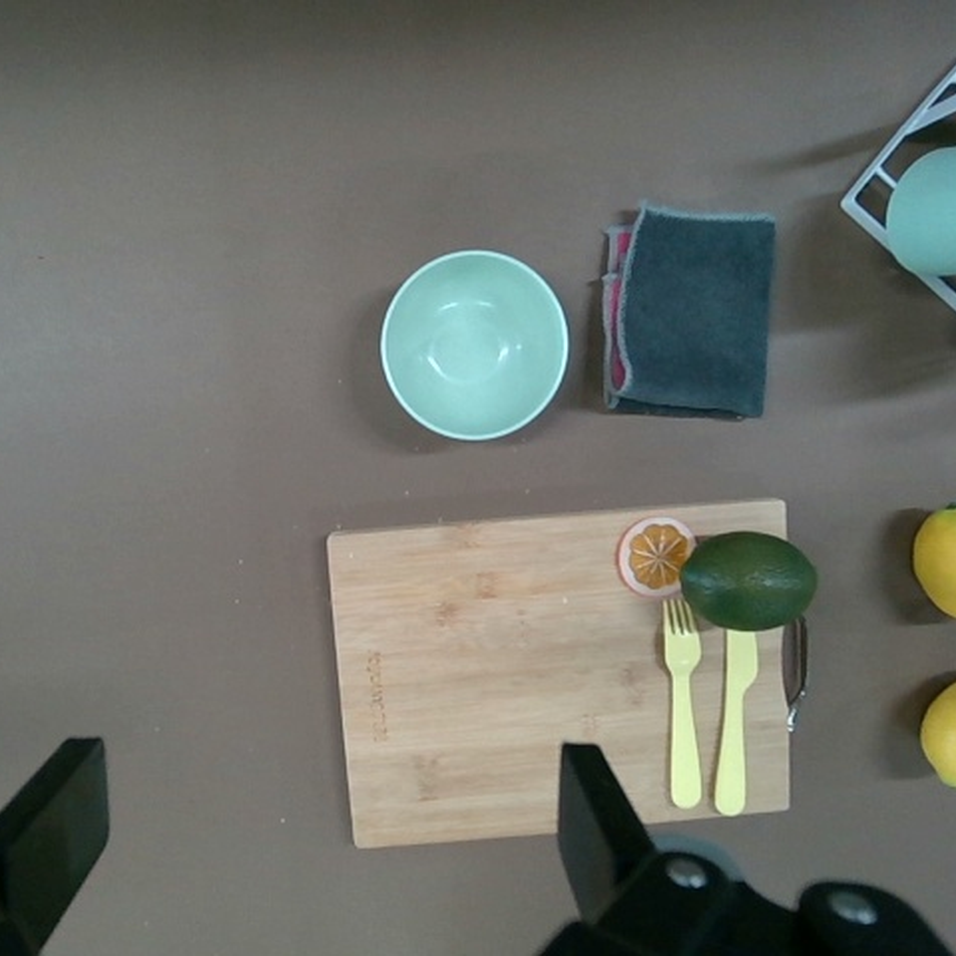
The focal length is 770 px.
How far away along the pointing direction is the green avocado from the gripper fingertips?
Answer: 32.6 centimetres
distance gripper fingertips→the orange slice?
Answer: 42.8 centimetres
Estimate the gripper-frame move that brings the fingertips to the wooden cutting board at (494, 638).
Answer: 8.9 centimetres to the right, 9.8 centimetres down, 38.0 centimetres forward
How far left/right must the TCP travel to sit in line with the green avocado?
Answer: 24.4 centimetres to the right
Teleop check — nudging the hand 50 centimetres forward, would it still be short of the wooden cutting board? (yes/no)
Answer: No
